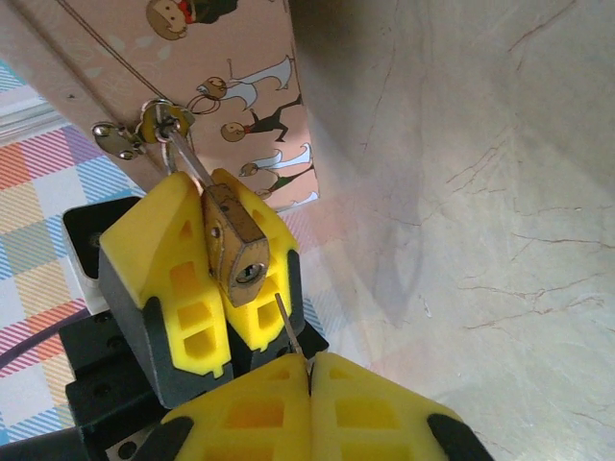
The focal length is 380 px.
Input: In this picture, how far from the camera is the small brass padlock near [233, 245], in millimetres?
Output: About 103 millimetres.
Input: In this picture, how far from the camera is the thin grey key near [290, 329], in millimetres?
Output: About 126 millimetres.
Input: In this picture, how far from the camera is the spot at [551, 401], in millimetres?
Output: About 128 millimetres.
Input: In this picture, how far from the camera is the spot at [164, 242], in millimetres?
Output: About 108 millimetres.
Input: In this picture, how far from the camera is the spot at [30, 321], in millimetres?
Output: About 717 millimetres.
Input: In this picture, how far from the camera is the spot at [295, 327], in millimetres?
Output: About 148 millimetres.
